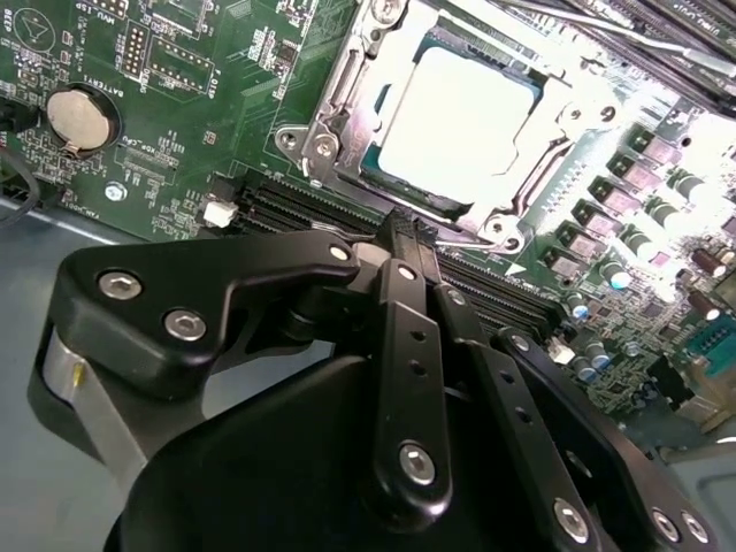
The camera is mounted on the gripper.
Input: Is the cpu at pixel column 460, row 114 nearer than 0.1 meters to the camera or not? (Y/N)
Output: N.
Input: Does the surface at column 312, row 257 appear deeper in the image than the round coin battery at pixel column 77, row 121? (Y/N)
Output: N.
Input: For the surface at column 481, row 133 and the surface at column 516, row 487, how much farther from the camera is the first? [m]
Output: Just about 0.08 meters.
Input: how far is the cpu at pixel column 460, row 114 from the round coin battery at pixel column 77, row 121 in real life
[m]
Output: It comes to 0.13 meters.
